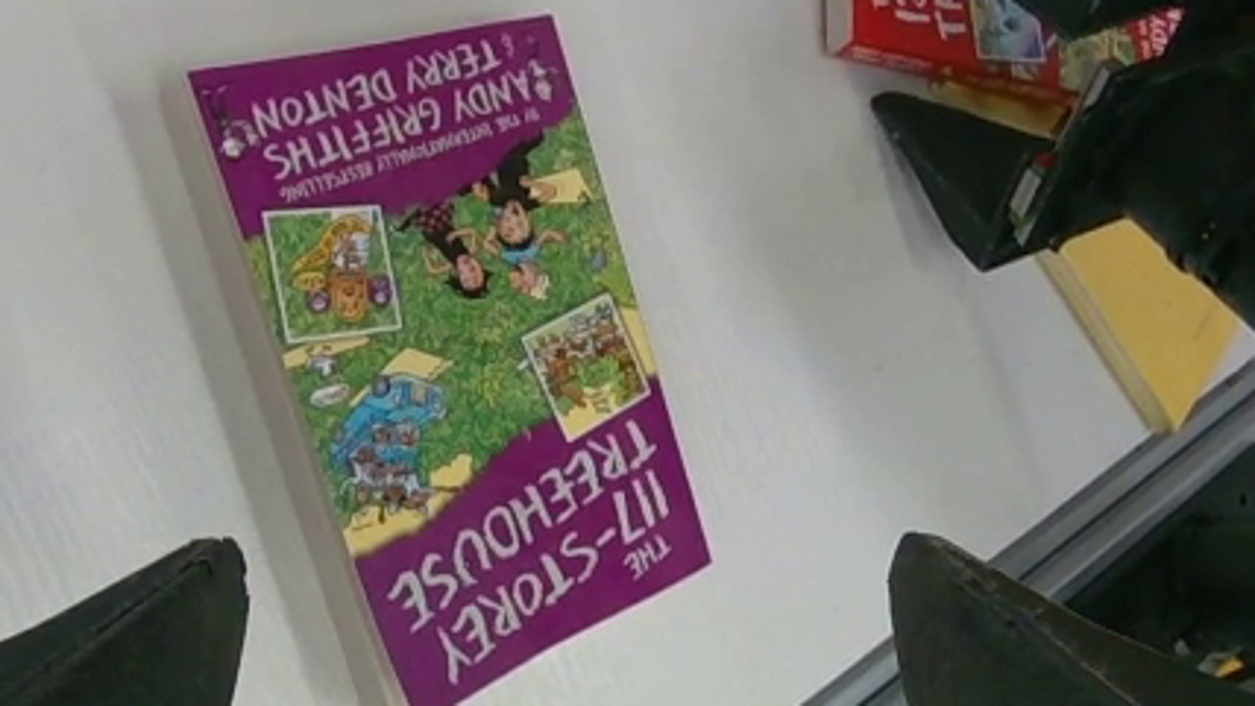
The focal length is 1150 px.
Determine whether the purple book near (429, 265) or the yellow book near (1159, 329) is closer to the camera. The purple book, it seems.
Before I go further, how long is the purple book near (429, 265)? I make the purple book near (429, 265) about 0.194 meters.
